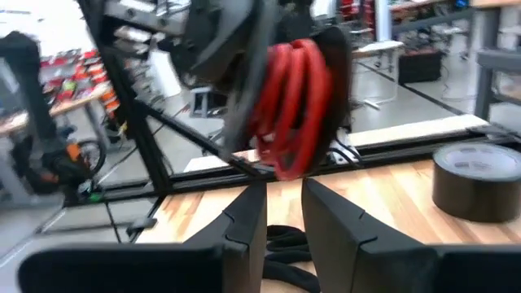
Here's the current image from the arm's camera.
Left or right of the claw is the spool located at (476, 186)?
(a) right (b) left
a
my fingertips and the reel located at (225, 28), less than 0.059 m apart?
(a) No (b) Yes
a
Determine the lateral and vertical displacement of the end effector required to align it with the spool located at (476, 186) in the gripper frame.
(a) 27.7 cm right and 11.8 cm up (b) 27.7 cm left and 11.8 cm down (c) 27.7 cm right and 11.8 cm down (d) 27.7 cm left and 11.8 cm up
c
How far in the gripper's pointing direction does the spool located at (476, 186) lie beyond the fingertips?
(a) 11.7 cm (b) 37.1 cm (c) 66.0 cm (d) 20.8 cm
d
